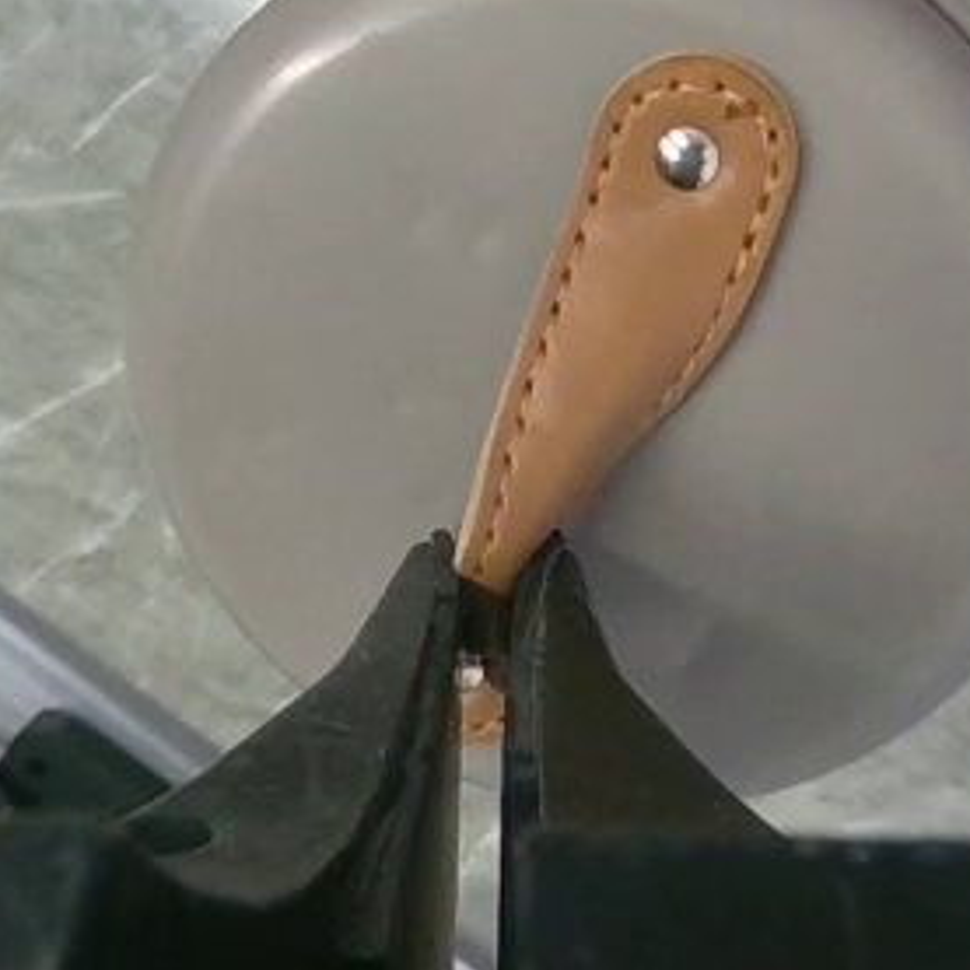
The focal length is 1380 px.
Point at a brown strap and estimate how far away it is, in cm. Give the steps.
Location: (653, 264)
Edges: (565, 517), (729, 62)
Apparent span = √((729 − 565)² + (517 − 62)²) = 484 px
True span ≈ 4.6 cm
Distance = focal length × true span / apparent span = 1380 × 4.6 / 484 = 13.1 cm
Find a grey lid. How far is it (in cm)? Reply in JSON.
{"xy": [835, 534], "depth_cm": 14.4}
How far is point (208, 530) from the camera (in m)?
0.159
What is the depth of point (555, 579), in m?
0.131
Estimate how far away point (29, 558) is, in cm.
36.8
